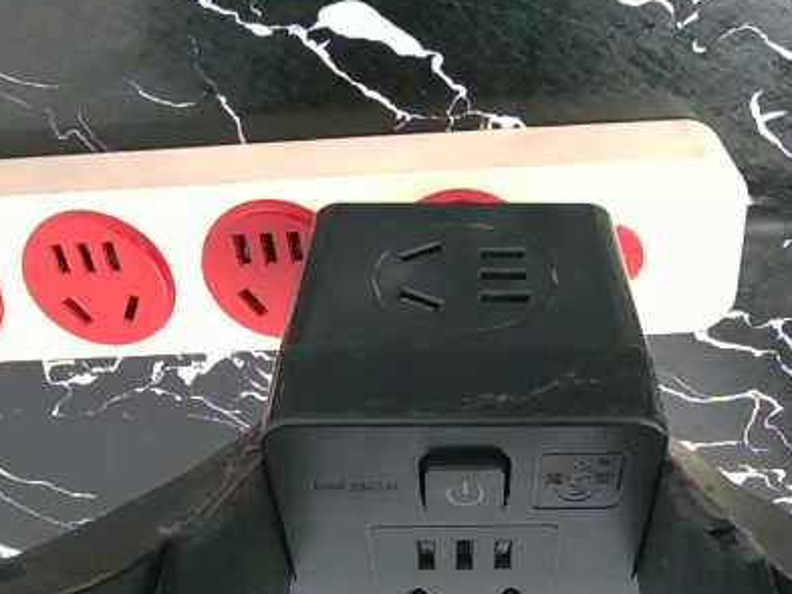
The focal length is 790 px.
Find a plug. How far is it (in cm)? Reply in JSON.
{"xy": [462, 429], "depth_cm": 11.2}
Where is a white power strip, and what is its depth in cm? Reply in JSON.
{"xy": [75, 258], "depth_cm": 18.6}
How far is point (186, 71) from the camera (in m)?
0.19
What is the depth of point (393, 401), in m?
0.11
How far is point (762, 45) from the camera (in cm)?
18.8
